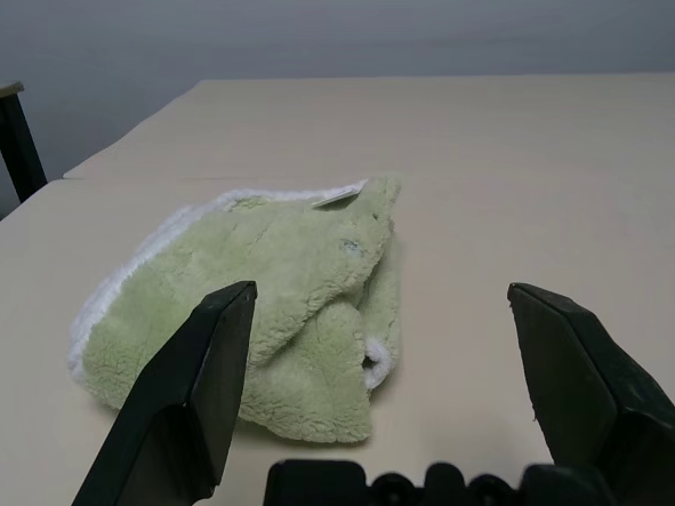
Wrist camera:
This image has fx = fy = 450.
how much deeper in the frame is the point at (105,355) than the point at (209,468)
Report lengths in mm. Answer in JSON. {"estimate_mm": 82}
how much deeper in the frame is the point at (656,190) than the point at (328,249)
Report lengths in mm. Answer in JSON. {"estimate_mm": 185}
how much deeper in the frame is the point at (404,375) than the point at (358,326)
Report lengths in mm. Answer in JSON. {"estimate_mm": 31}
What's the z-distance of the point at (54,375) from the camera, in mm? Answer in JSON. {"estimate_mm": 200}
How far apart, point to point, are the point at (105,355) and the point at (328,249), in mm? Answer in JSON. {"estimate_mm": 95}
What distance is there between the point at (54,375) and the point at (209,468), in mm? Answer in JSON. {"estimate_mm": 154}
